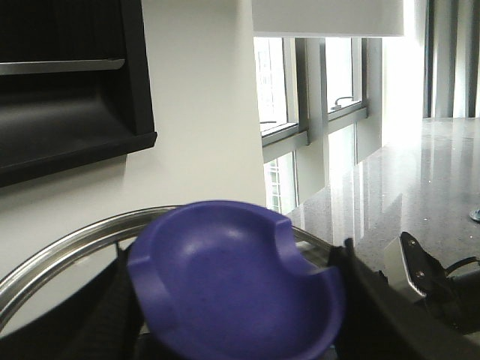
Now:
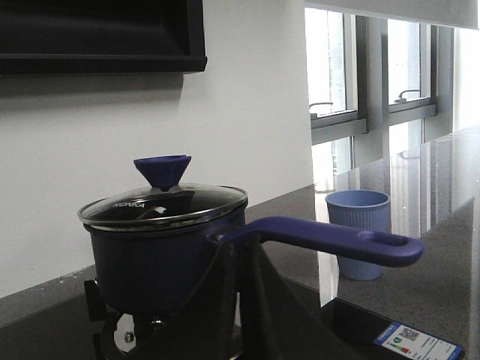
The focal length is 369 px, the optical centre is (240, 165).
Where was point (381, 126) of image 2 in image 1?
[321, 136]
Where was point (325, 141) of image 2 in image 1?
[270, 160]
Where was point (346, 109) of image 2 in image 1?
[287, 122]
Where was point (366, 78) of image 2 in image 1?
[306, 91]
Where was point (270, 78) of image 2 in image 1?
[222, 129]
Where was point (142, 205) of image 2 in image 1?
out of view
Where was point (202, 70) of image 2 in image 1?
[151, 146]
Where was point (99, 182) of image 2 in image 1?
hidden
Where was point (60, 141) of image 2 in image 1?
out of view
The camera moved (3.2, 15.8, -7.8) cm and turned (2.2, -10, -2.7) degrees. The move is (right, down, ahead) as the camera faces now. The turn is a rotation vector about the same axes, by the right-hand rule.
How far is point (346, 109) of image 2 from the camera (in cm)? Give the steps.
Match in image 1: (287, 122)
Lens distortion: small
With the camera's turn undone = (287, 122) rotated by (-2.2, 10, 2.7) degrees = (356, 139)
Parallax in y = 139 - 109 = 30 px
Pixels from centre = 139 - 165 = -26 px
Depth = (focal length * move down - pixels from centre * move ahead) / parallax = (369 * 15.8 - (-26) * (-7.8)) / 30 = (5830.2 - 202.8) / 30 = 5627.4 / 30 = 187.6 cm
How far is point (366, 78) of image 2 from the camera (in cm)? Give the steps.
Match in image 1: (306, 91)
Lens distortion: small
With the camera's turn undone = (306, 91) rotated by (-2.2, 10, 2.7) degrees = (378, 107)
Parallax in y = 107 - 78 = 29 px
Pixels from centre = 107 - 165 = -58 px
Depth = (focal length * move down - pixels from centre * move ahead) / parallax = (369 * 15.8 - (-58) * (-7.8)) / 29 = (5830.2 - 452.4) / 29 = 5377.8 / 29 = 185.4 cm
